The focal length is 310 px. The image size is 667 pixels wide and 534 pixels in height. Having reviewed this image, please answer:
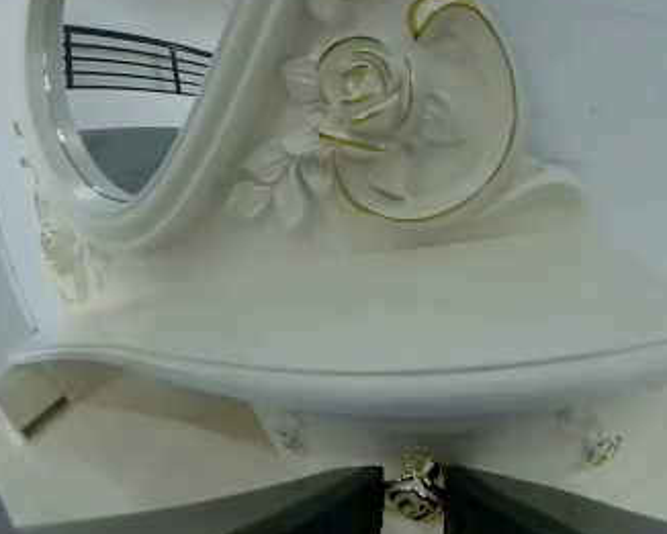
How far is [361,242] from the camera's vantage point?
21.4 centimetres

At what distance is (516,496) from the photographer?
2.31 inches

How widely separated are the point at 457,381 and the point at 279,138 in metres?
0.21

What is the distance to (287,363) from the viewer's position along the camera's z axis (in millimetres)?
90

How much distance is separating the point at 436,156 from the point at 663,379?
6.26 inches

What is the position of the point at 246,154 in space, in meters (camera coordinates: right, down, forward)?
(-0.065, -0.083, 0.234)

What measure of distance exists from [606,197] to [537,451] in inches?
6.39

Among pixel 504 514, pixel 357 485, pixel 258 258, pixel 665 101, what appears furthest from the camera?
pixel 258 258

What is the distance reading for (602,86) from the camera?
0.430 ft

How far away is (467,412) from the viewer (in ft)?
0.20

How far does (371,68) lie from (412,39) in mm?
30

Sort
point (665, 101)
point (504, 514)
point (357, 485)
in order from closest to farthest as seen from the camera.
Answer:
point (504, 514)
point (357, 485)
point (665, 101)

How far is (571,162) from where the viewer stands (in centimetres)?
14.9

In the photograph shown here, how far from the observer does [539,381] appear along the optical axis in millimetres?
53

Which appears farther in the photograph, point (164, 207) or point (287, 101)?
point (164, 207)

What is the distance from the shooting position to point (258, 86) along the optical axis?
20.8 cm

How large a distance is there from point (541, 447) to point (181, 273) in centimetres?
32.2

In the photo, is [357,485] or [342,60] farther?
[342,60]

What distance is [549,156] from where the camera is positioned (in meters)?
0.15

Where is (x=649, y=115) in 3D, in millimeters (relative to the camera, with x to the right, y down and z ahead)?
(179, -106, 121)

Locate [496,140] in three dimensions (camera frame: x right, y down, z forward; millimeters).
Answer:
(86, -75, 155)

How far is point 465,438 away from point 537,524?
47 mm

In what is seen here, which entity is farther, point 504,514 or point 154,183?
point 154,183
